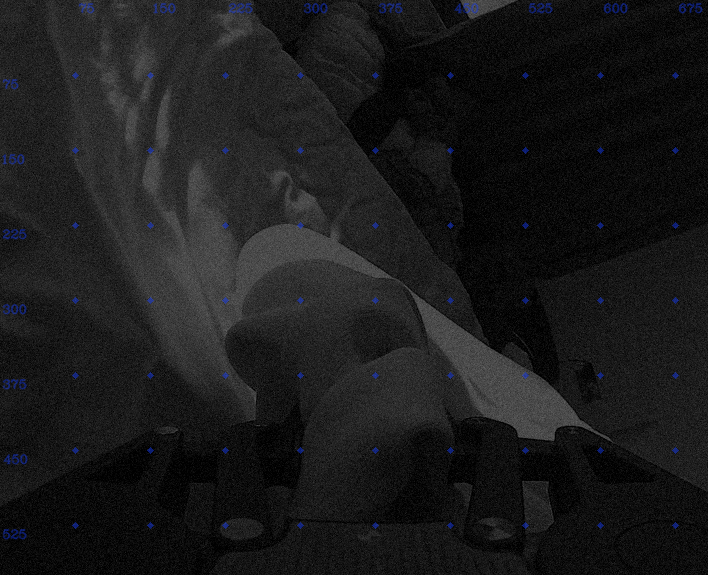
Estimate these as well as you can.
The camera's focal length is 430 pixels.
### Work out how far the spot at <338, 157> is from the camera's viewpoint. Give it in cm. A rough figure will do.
56cm.

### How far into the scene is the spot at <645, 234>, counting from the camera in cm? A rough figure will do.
187cm.

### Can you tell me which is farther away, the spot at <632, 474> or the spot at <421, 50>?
The spot at <421, 50>.

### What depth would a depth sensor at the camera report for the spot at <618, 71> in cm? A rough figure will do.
132cm.

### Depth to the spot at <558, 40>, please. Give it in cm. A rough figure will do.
125cm.

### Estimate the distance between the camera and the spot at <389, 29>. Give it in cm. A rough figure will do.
120cm.

